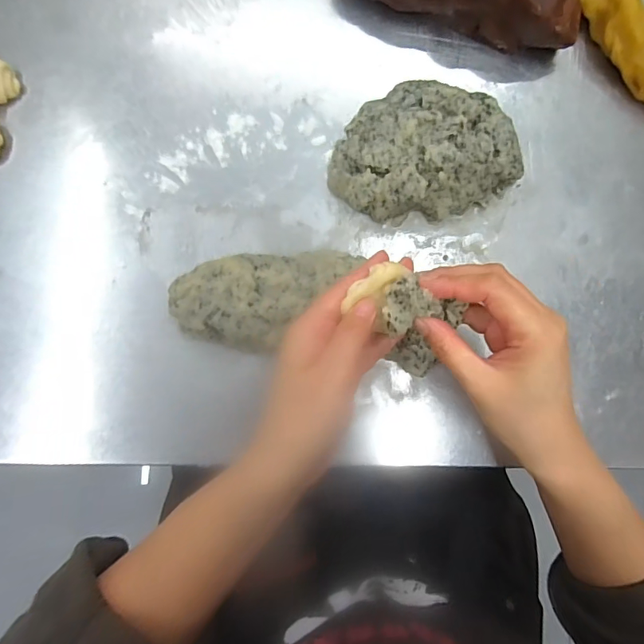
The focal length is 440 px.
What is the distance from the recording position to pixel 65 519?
1.223 m

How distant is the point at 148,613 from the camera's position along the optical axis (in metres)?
0.249

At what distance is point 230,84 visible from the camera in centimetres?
34.8

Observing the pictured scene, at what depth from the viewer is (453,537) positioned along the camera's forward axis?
388 mm

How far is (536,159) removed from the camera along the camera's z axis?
352 millimetres

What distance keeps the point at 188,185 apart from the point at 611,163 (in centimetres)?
35.3

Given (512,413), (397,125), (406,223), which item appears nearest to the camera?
(512,413)

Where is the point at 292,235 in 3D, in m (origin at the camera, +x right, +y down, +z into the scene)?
(-0.021, -0.069, 0.348)

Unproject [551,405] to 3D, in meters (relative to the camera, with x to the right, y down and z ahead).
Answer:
(0.129, 0.046, 0.238)

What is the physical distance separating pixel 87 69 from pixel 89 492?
3.804 ft

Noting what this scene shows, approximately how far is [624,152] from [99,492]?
4.390 ft

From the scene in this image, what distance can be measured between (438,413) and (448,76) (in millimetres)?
281

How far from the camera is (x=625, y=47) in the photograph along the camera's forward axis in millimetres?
329

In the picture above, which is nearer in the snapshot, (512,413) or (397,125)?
(512,413)

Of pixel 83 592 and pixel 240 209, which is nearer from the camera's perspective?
pixel 83 592

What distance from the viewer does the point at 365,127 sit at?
0.324m

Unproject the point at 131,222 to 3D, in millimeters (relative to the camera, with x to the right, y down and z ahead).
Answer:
(-139, -75, 343)

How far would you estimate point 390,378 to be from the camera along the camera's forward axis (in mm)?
346

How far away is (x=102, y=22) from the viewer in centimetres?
34.9

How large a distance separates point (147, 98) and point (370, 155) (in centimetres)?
17.9

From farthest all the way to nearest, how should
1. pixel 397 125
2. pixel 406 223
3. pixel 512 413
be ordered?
pixel 406 223, pixel 397 125, pixel 512 413

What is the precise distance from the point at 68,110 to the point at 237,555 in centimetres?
33.5

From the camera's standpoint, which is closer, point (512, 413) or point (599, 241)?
point (512, 413)
